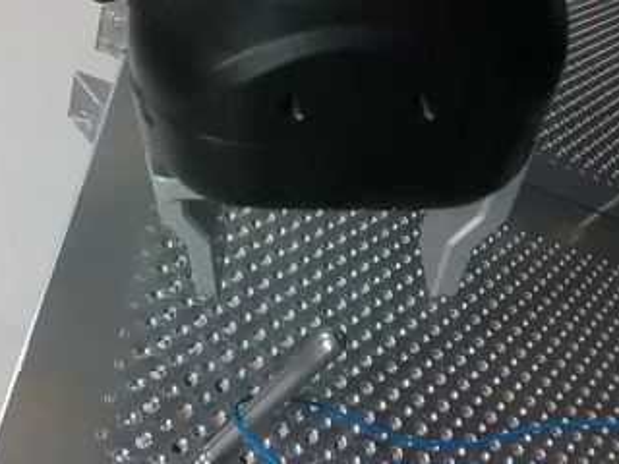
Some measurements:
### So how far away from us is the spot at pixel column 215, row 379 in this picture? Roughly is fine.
0.35 m

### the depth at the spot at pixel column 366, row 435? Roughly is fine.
0.38 m

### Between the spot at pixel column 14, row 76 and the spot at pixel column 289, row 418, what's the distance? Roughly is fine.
0.31 m

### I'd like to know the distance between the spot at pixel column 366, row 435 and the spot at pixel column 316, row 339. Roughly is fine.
0.19 m

